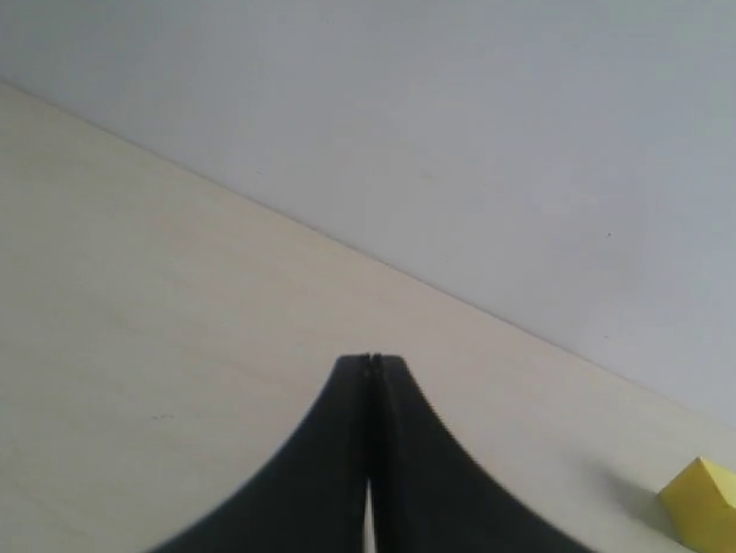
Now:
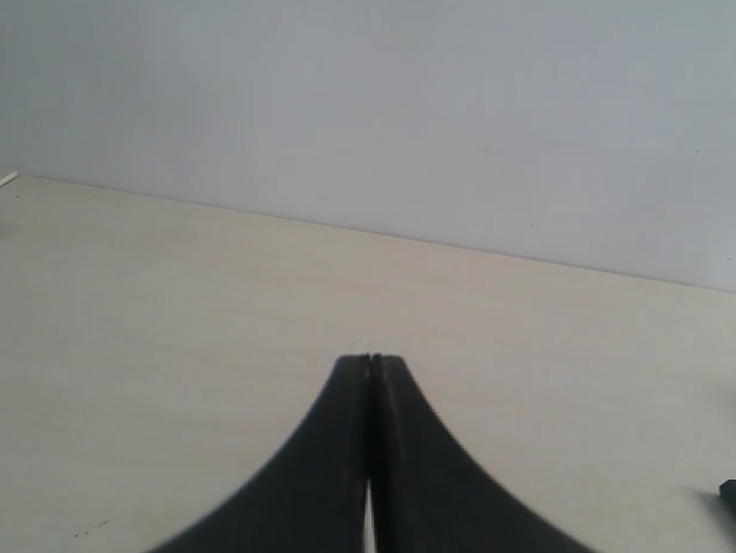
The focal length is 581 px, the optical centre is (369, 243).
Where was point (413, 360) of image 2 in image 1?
[305, 359]
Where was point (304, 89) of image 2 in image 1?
[269, 60]
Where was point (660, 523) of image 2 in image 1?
out of view
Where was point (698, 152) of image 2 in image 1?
[608, 234]
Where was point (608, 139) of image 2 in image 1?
[537, 199]
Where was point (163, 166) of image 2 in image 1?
[96, 90]
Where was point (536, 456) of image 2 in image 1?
hidden
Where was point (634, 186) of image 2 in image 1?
[546, 248]
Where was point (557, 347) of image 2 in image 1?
[442, 379]
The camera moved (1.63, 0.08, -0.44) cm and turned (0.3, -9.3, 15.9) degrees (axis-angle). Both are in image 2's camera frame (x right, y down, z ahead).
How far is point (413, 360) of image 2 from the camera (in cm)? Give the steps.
Same point in image 1: (305, 359)
Lens distortion: small
Without the rotation = (305, 359) rotated by (-0.3, 9.3, -15.9) degrees = (433, 362)
Shift in x = 433 - 413 = 20 px
Pixels from centre = 433 - 369 = 64 px
Depth = (focal length * move right - pixels from centre * move ahead) / shift = (581 * 1.63 - 64 * (-0.44)) / 20 = (947.03 - (-28.16)) / 20 = 975.19 / 20 = 48.8 cm
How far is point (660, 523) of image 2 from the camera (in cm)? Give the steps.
Same point in image 1: out of view, so can't triangulate
Estimated depth: about 37.7 cm
